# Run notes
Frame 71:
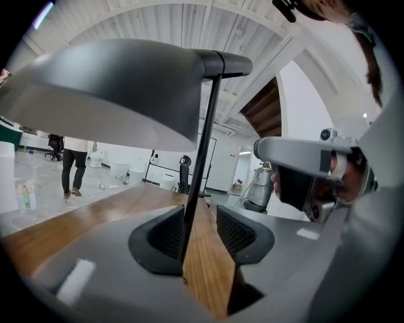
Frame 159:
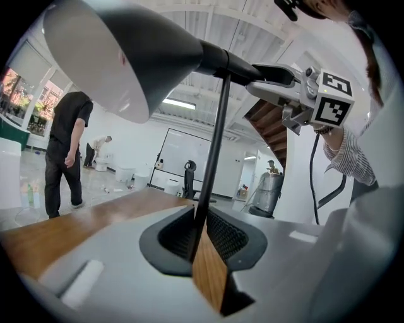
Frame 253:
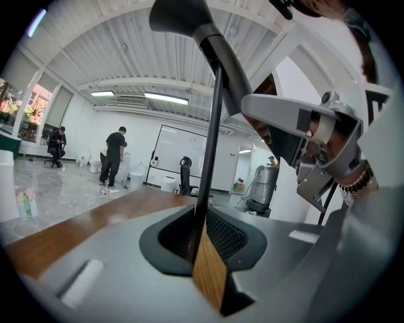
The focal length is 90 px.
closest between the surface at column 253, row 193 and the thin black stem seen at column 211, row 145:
the thin black stem seen at column 211, row 145
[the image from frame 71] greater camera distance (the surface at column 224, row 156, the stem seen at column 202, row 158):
the surface at column 224, row 156
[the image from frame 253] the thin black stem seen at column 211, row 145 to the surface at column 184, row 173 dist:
140 cm
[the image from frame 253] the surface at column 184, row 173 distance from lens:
145 cm
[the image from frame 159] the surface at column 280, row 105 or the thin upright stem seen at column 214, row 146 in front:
the thin upright stem seen at column 214, row 146
